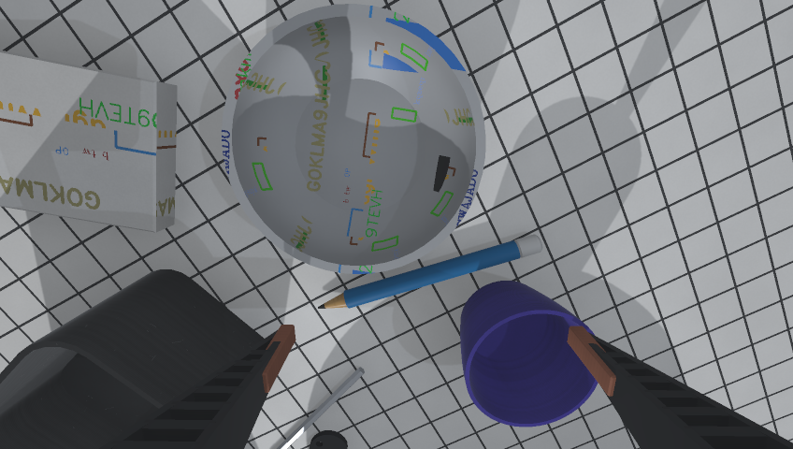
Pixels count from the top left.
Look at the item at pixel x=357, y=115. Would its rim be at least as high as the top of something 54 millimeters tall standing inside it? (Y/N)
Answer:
N.
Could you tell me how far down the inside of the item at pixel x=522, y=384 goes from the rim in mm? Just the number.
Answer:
36
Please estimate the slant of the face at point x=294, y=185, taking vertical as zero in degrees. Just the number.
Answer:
54
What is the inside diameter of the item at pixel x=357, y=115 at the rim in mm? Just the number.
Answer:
88
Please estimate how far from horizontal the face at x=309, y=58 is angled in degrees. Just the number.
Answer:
52
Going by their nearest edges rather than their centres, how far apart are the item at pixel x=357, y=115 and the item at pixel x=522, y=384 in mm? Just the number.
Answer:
37
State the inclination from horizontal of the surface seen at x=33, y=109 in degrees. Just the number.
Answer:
0
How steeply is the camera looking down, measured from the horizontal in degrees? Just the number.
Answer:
74
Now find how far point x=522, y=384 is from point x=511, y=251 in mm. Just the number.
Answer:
66
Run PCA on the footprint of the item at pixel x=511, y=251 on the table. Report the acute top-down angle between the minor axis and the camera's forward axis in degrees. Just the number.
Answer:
17
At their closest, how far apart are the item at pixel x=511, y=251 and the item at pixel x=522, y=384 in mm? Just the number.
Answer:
10
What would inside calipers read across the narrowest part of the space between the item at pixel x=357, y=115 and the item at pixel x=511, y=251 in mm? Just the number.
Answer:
20
